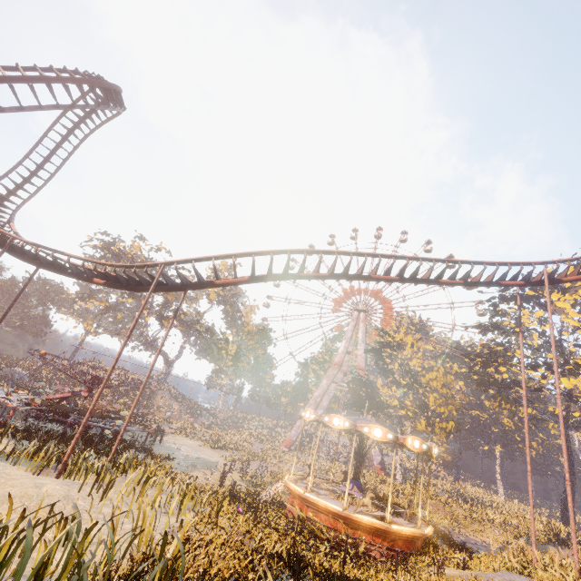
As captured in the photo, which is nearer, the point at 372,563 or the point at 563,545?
the point at 372,563

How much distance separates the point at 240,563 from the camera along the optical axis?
24.1 feet

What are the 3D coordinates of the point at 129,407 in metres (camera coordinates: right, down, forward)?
(-22.59, 16.35, 40.72)

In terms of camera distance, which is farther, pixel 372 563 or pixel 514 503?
pixel 514 503

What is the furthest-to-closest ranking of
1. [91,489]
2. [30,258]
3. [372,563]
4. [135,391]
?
[135,391]
[30,258]
[372,563]
[91,489]

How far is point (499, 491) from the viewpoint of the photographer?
56062 mm

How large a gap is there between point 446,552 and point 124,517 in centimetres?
1558

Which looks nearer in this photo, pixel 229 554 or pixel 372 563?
pixel 229 554

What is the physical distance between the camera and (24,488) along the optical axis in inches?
338

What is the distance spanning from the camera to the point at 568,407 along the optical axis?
1340 inches

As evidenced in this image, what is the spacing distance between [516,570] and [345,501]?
974 centimetres

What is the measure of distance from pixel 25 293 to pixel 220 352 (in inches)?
1720

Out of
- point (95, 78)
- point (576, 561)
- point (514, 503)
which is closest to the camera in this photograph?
point (576, 561)

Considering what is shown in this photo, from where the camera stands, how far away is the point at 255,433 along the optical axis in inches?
1855

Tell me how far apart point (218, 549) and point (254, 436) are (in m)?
42.8

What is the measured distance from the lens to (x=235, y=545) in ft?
26.3

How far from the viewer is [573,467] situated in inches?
1254

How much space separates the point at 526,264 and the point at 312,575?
807 inches

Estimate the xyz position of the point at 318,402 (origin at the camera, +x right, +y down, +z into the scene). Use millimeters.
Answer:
(4748, 19225, 49812)

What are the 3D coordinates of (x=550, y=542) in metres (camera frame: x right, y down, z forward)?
(20.23, 19.59, 22.59)

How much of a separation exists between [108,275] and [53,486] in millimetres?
10636

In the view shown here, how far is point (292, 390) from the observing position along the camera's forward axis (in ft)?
205

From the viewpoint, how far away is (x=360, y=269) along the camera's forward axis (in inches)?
663
